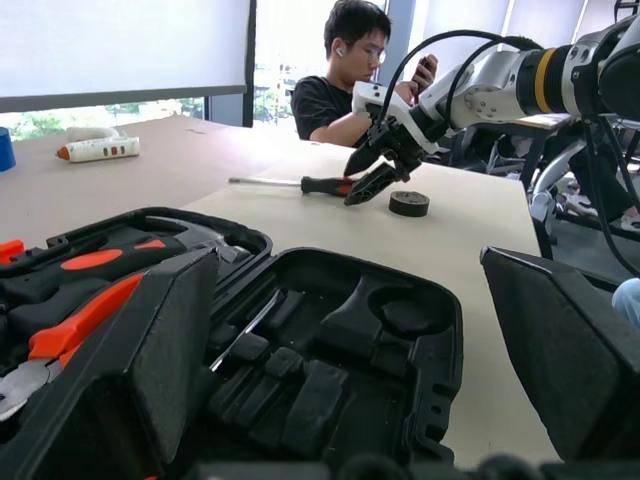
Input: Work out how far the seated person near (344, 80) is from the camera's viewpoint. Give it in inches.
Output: Roughly 47.0 in from the viewpoint.
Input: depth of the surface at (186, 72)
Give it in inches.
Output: Approximately 45.8 in.
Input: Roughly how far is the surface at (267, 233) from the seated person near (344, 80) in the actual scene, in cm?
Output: Around 93.8 cm, point to point.
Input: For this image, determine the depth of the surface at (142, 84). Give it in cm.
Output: It's roughly 102.5 cm from the lens.
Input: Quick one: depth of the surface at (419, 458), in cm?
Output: 16.6 cm.
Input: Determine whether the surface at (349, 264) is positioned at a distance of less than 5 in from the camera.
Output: no
